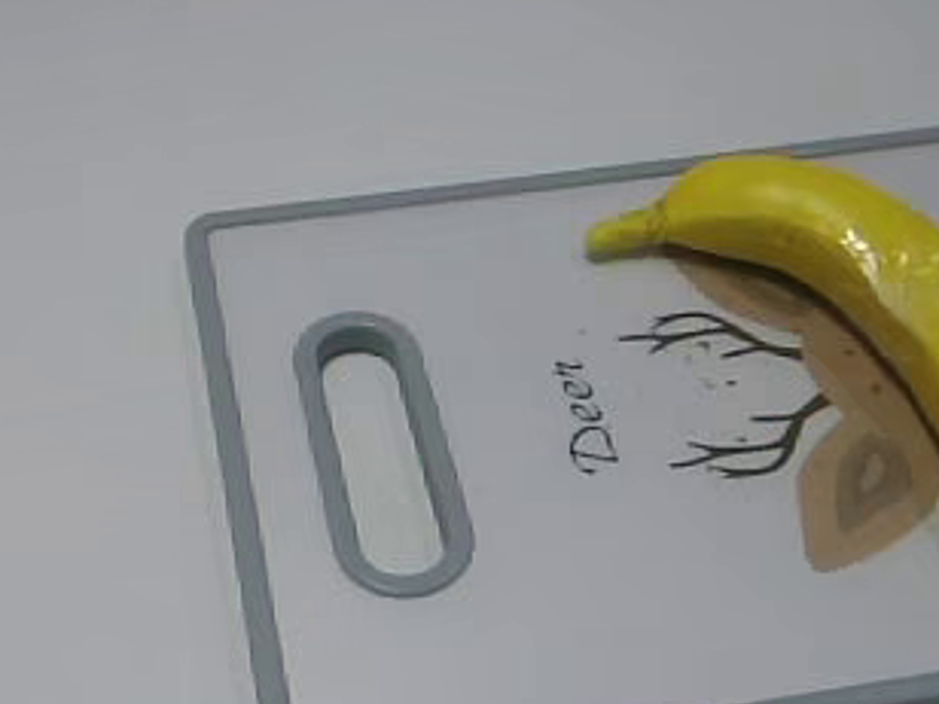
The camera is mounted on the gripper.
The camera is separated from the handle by 19 inches.
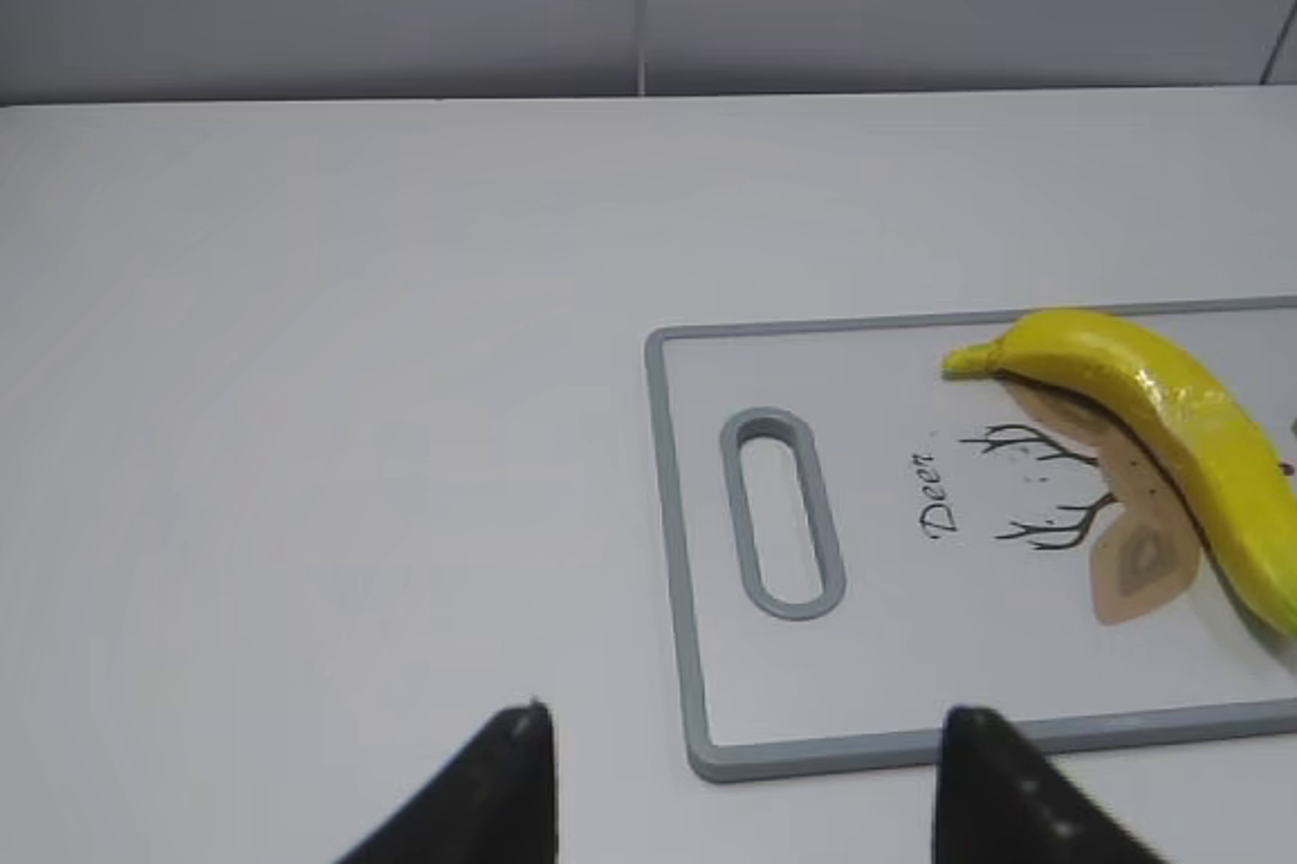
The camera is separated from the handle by 19 inches.
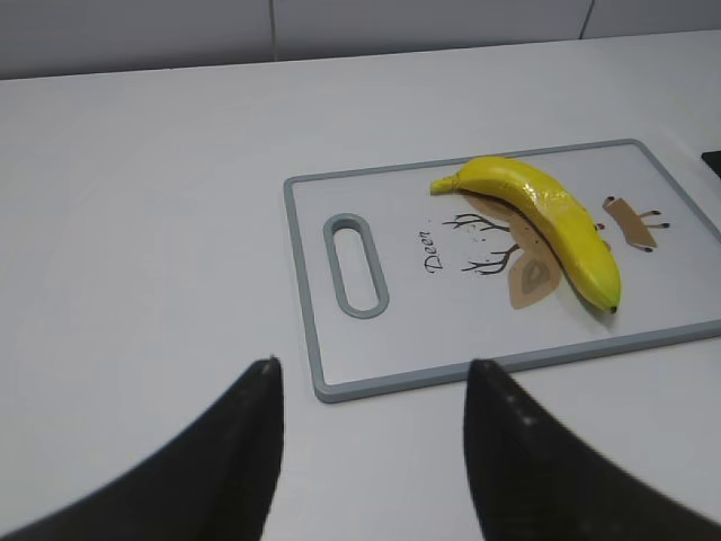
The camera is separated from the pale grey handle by 19 inches.
